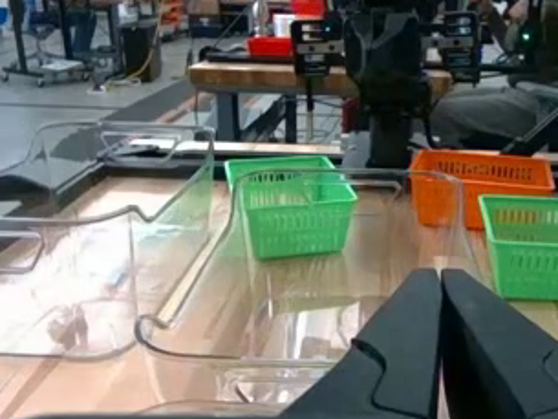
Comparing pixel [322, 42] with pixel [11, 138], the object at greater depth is pixel [11, 138].
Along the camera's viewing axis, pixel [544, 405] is 57 millimetres out.
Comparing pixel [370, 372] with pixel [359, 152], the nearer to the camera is pixel [370, 372].
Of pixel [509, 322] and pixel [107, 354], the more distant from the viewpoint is pixel [107, 354].
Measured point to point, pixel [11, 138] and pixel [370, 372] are 4442 millimetres apart.
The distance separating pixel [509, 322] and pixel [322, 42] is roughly 586 millimetres.
